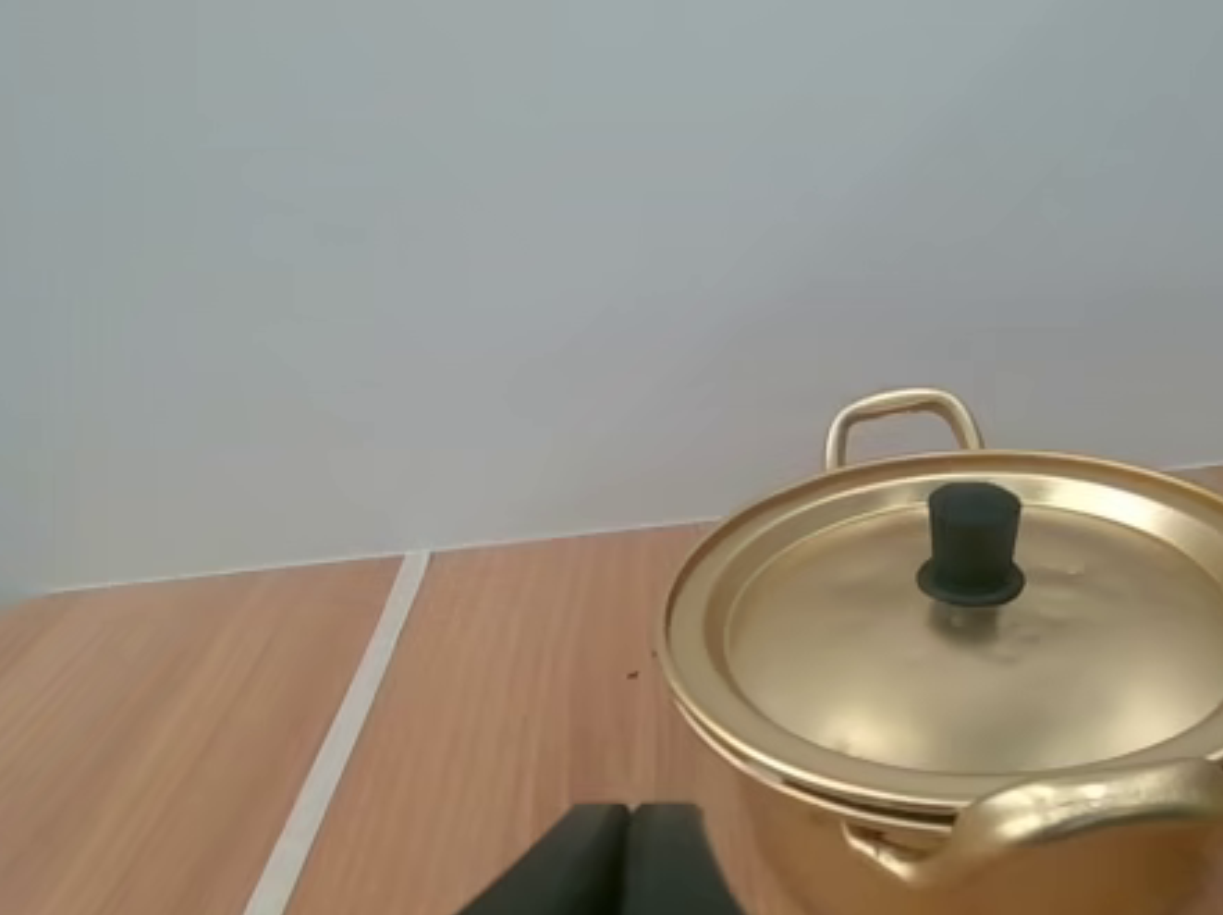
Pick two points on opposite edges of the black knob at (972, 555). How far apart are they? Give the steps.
Real size ≈ 3.1 cm
Endpoints: (972, 483), (972, 605)
Apparent size = 605 - 483 = 122 px
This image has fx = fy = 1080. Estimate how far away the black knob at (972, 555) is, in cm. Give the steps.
Distance = focal length × real size / apparent size = 1080 × 3.1 / 122 = 27.4 cm
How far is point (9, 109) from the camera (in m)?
0.398
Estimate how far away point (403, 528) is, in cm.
49.7
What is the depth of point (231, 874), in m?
0.326
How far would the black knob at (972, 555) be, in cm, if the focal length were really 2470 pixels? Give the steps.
Distance = focal length × real size / apparent size = 2470 × 3.1 / 122 = 62.8 cm
